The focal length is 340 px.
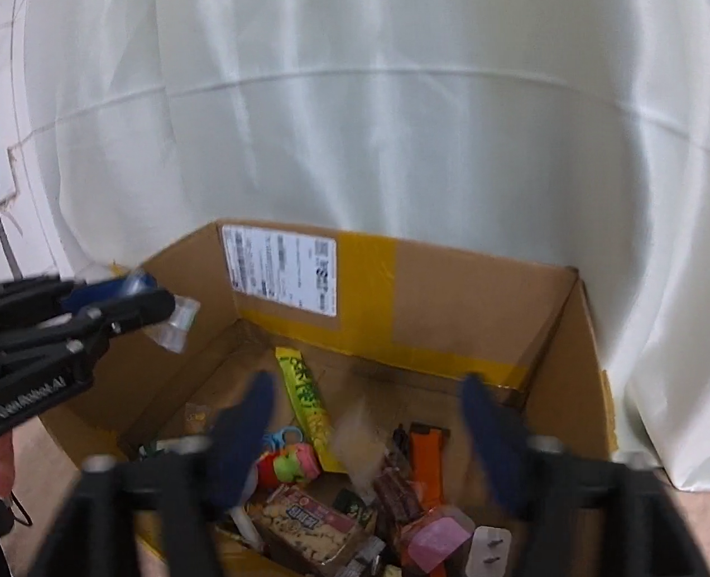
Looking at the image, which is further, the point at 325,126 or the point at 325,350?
the point at 325,350

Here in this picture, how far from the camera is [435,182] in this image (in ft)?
0.816

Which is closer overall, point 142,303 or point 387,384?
point 142,303

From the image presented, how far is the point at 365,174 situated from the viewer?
0.263m

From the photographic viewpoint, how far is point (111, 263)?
0.391 m

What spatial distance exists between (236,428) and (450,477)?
0.774ft

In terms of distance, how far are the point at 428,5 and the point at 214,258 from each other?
30.3cm

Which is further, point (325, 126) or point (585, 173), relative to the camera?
point (325, 126)

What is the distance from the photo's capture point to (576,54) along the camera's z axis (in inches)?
4.64

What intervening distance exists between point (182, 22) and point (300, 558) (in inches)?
16.48

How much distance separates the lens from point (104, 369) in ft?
0.735

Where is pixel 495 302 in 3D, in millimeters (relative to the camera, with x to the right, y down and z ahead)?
(110, 11, 251)

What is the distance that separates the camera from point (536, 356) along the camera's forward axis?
0.840 ft

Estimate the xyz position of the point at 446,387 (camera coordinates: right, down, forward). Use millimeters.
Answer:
(89, 97, 315)

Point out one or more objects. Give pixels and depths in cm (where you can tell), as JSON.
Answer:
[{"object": "clear plastic packet", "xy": [176, 324]}, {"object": "white curtain", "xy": [423, 104], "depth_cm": 22.1}, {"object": "biscuit packet", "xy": [305, 522], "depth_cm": 19.0}, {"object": "blurred tan packet", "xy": [360, 438], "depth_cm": 28.5}, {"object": "yellow-green snack stick", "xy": [305, 399], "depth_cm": 30.9}, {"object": "orange strap", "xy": [428, 461], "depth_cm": 24.6}]

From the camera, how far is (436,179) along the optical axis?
0.810 ft

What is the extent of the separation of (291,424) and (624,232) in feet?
1.023

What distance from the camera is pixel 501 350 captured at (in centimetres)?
26.7
